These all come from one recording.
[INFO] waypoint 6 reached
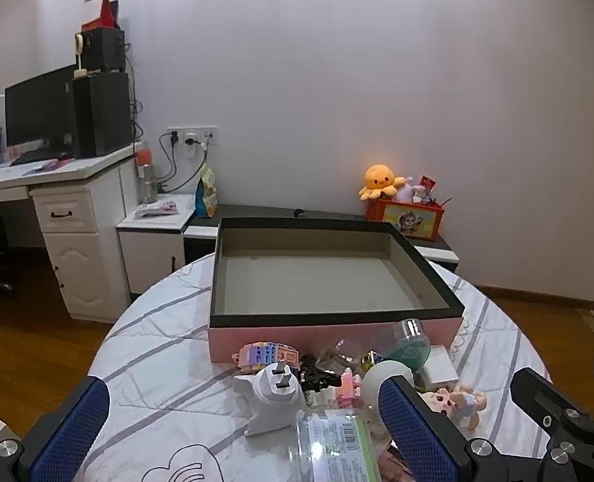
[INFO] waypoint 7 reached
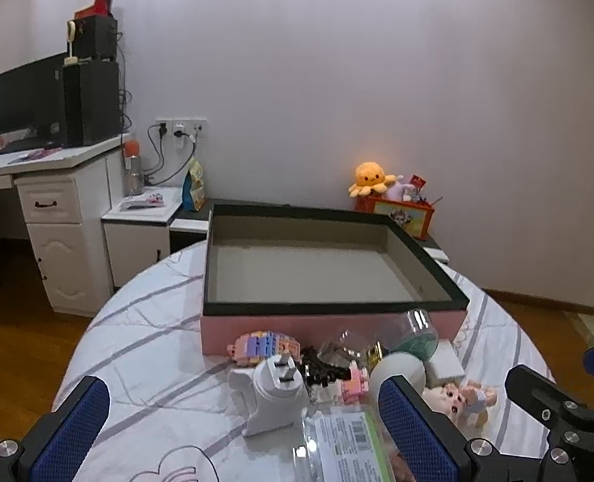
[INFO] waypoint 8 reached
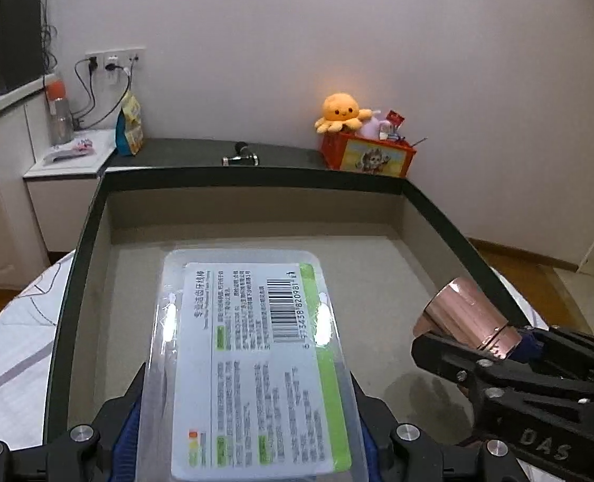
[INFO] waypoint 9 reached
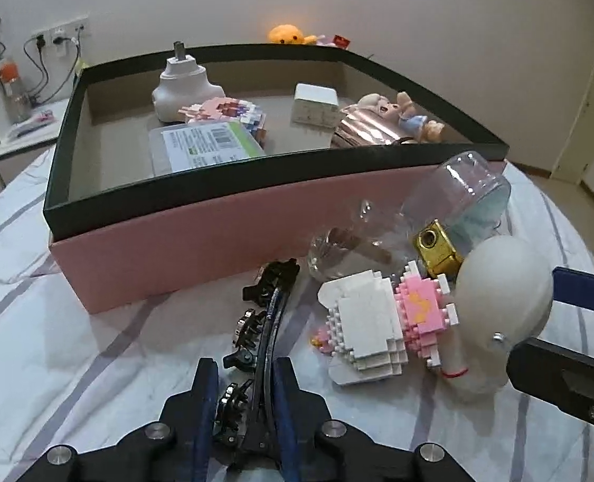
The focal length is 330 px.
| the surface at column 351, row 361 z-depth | 0.1 m |
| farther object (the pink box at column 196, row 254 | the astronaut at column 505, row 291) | the pink box |
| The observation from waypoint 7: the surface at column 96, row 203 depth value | 1.1 m |
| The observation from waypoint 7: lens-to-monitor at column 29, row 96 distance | 1.1 m |
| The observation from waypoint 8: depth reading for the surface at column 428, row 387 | 0.2 m |
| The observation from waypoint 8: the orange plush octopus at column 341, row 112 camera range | 1.1 m |
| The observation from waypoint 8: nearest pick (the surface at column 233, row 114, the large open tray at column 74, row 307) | the large open tray at column 74, row 307 |
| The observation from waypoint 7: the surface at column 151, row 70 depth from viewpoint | 1.3 m |
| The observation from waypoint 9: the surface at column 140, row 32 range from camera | 1.0 m |
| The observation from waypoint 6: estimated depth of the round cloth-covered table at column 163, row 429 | 0.2 m |
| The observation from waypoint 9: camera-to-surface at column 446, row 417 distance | 0.1 m |
